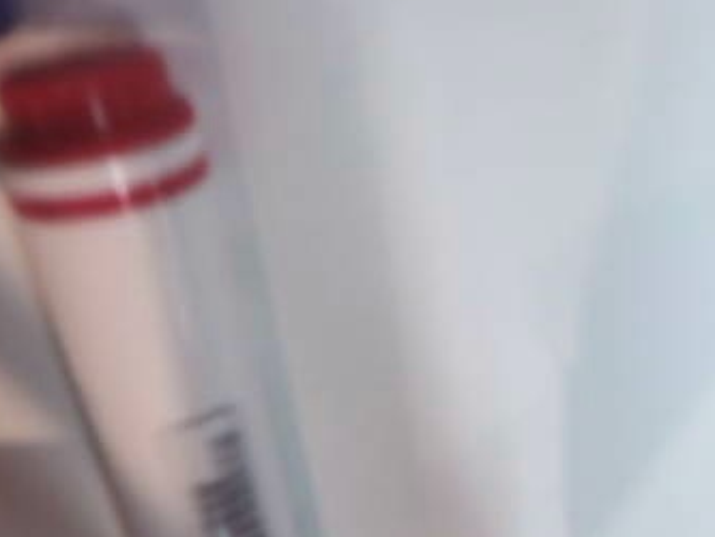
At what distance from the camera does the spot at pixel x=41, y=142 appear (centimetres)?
7.6 centimetres
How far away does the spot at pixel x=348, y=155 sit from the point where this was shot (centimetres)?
8.9 centimetres
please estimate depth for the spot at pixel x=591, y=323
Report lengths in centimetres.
9.5 centimetres
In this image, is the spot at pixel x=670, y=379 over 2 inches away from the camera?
yes
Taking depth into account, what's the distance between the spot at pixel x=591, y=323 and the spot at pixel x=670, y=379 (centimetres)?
1.1 centimetres
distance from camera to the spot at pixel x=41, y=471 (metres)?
0.107 metres
